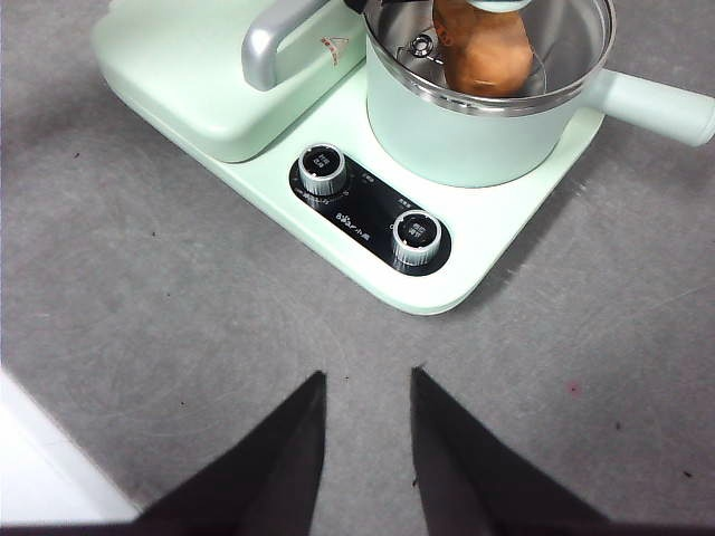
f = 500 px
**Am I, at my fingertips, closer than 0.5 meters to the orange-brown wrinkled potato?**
yes

